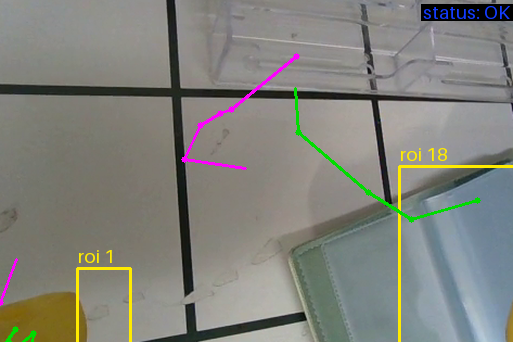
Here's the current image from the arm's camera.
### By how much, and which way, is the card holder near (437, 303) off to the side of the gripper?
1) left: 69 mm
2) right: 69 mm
2)

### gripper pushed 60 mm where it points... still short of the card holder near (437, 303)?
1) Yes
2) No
1)

